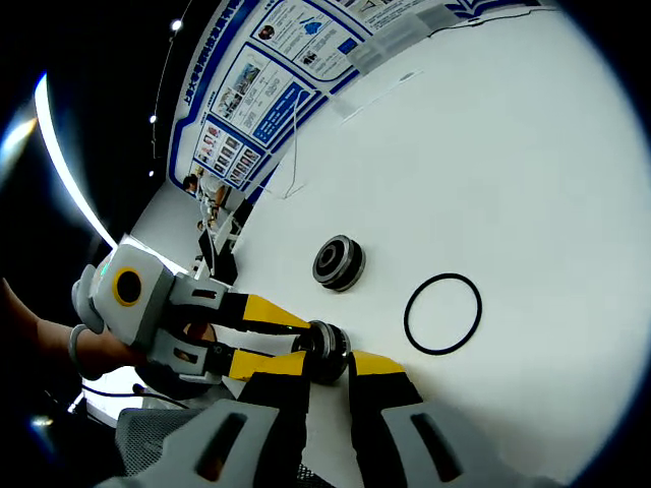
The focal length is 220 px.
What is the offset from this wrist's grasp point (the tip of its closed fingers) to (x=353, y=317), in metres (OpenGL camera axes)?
(0.012, 0.016, -0.017)

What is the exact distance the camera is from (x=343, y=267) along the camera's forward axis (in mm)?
151

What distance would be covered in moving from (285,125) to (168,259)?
353.5cm

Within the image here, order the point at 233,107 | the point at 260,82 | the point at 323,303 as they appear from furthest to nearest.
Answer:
the point at 233,107 → the point at 260,82 → the point at 323,303

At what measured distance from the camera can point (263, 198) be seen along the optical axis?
71.6 cm

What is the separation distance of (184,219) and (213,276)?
14.838ft

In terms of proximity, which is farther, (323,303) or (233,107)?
(233,107)

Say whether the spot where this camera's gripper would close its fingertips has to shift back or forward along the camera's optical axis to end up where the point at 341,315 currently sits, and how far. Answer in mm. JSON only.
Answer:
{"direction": "forward", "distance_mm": 27}

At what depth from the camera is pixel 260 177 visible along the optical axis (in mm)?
3170

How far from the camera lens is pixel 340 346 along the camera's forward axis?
0.124 m

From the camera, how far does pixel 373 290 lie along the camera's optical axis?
142 millimetres

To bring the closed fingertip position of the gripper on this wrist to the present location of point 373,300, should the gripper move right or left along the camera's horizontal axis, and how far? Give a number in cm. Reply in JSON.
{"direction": "right", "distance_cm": 2.5}

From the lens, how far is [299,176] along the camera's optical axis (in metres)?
0.477

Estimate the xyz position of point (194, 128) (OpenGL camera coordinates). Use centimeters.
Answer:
(-203.5, 185.4, -239.7)

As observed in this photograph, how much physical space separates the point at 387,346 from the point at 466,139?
170 mm

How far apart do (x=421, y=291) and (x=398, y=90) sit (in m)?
0.404

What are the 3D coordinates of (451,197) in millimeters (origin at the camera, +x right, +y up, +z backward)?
(83, 36, -127)

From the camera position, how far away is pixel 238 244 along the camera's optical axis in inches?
25.70

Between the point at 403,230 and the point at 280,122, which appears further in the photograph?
the point at 280,122

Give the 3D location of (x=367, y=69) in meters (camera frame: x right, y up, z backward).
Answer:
(0.179, 0.851, -0.731)

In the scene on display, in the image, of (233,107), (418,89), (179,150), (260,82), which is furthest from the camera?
(179,150)

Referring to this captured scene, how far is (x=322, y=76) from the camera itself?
1.629 m

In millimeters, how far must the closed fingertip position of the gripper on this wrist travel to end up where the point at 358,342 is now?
15

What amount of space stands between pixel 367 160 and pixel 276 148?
279.4cm

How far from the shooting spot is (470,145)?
130 millimetres

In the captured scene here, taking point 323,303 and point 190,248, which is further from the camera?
point 190,248

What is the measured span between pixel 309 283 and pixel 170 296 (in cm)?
13.1
